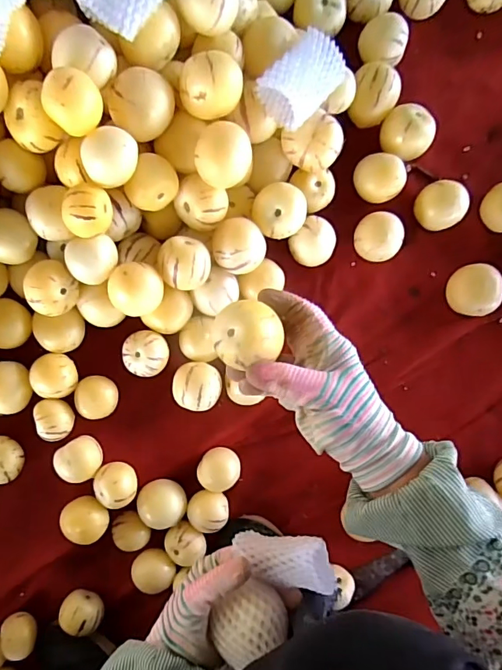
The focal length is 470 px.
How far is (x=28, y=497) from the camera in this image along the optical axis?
500 millimetres

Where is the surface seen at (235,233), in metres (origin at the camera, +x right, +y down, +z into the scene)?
(-0.016, -0.095, 0.457)

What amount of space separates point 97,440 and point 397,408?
34.0 centimetres

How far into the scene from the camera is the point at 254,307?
0.345 meters

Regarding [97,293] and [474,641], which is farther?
[97,293]

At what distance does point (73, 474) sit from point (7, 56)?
373 mm

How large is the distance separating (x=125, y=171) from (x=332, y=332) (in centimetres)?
22.1

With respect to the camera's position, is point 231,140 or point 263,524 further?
point 263,524

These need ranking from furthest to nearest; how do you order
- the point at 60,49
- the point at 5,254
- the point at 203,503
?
the point at 203,503, the point at 5,254, the point at 60,49

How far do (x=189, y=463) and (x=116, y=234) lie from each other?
0.257 meters

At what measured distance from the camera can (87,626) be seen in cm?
49.6

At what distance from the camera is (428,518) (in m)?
0.316

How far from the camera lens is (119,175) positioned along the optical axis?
40.5 centimetres

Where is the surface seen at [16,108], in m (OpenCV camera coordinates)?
(-0.198, -0.189, 0.401)

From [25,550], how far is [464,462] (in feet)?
1.677

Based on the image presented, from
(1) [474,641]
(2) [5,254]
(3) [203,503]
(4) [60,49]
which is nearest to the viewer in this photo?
(1) [474,641]

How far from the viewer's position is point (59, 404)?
476 millimetres

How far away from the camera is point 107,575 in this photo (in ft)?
1.688

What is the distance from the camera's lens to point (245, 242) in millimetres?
462

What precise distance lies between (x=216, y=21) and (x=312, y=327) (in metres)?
0.265

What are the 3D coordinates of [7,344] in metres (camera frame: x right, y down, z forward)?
(-0.253, 0.010, 0.468)

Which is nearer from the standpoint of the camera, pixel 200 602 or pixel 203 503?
pixel 200 602

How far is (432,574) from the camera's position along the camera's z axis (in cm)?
32.9
